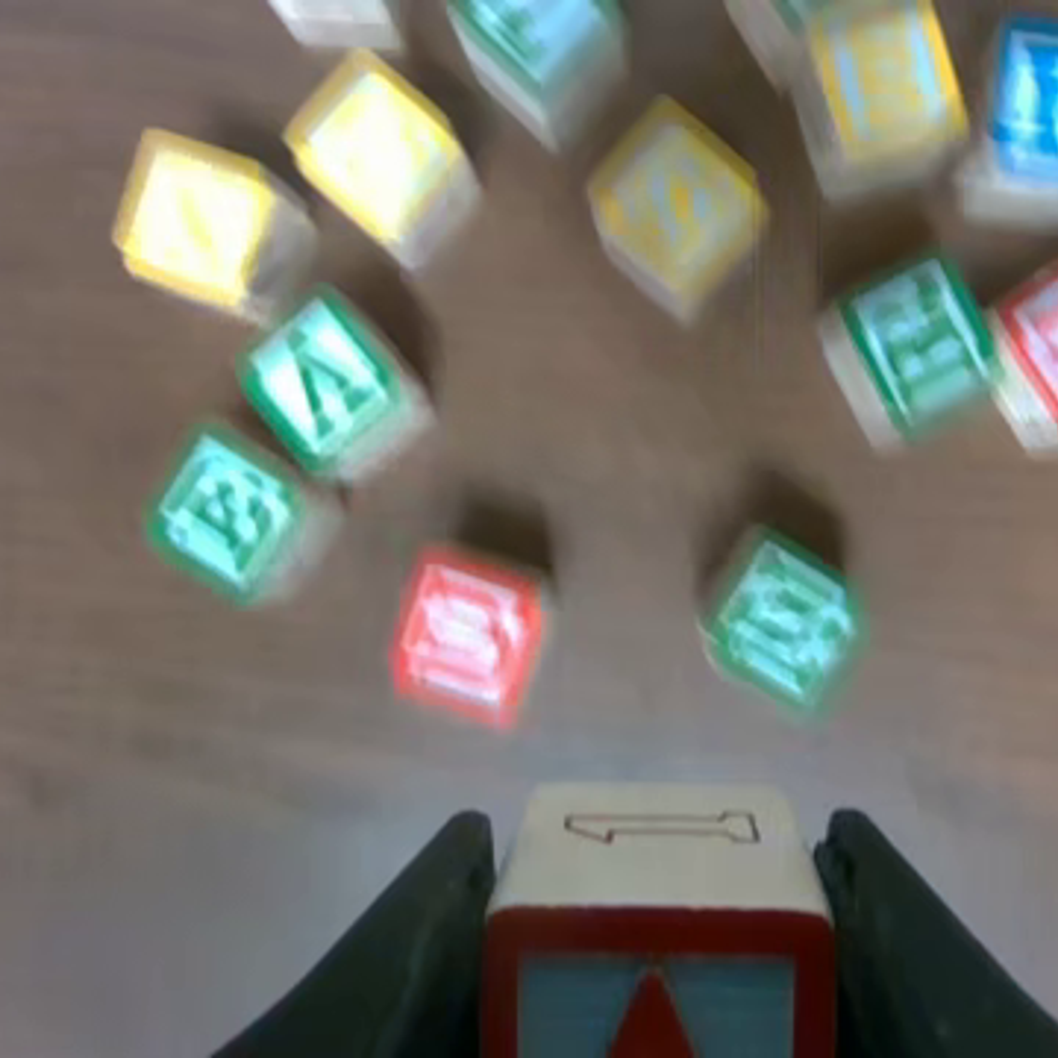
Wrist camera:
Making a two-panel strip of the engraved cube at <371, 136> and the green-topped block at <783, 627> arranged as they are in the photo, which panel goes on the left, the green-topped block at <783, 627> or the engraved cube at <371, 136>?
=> The engraved cube.
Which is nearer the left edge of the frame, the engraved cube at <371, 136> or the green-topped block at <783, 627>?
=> The engraved cube.
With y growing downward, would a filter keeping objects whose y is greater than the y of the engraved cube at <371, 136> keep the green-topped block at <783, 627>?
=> Yes.
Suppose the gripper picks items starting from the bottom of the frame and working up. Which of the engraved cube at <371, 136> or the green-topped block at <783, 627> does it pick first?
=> The green-topped block.
